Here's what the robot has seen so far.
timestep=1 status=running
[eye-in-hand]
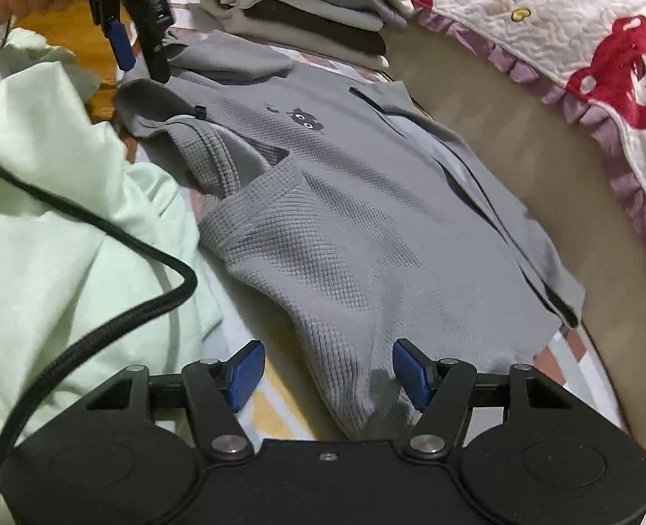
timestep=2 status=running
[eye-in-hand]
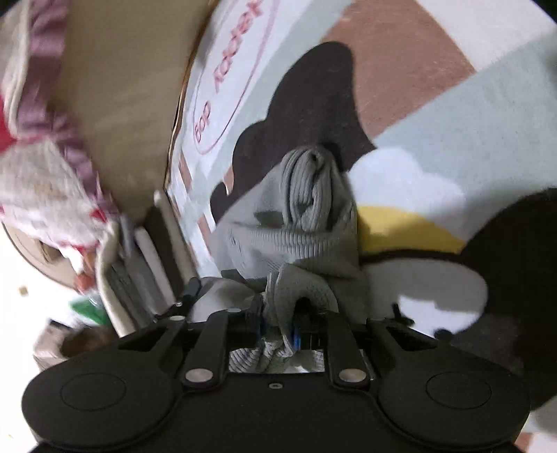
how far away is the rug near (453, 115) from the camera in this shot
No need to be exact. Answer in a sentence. It's about 8 cm away.
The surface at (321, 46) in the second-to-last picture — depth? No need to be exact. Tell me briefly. About 58 cm from the camera.
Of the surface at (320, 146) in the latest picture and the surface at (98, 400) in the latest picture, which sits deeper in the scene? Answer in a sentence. The surface at (320, 146) in the latest picture is further.
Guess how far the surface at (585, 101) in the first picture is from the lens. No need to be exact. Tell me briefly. Looks like 33 cm.
